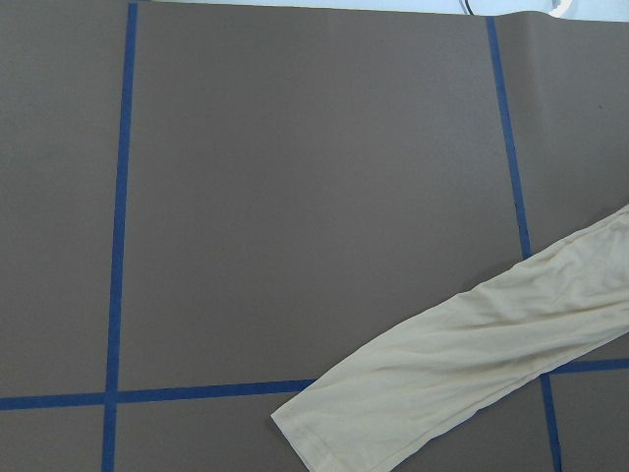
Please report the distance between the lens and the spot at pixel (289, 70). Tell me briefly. It's about 19.0 in away.
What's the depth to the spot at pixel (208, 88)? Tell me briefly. Around 18.4 in.
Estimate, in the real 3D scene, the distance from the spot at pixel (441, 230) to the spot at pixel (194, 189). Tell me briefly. Approximately 9.8 in.
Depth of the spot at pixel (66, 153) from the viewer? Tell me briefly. About 17.1 in.
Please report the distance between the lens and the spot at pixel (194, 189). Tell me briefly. Depth: 17.3 in.
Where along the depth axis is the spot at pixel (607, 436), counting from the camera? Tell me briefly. Somewhere near 17.1 in.
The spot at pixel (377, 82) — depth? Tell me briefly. About 19.4 in from the camera.
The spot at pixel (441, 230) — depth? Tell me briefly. 18.2 in or so.
